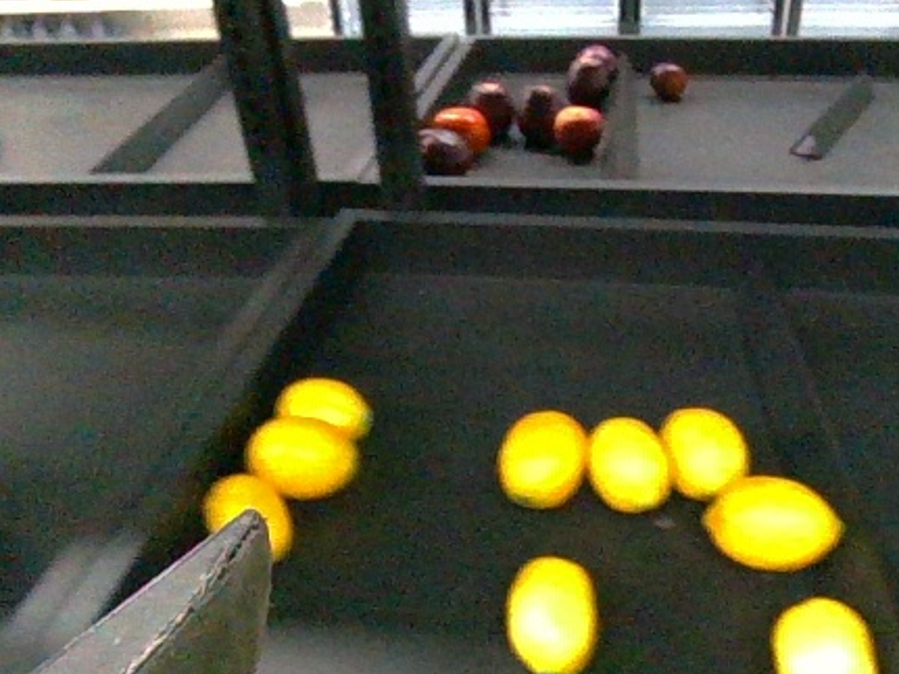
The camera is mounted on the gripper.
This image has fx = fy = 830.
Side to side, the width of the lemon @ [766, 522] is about eight centimetres.
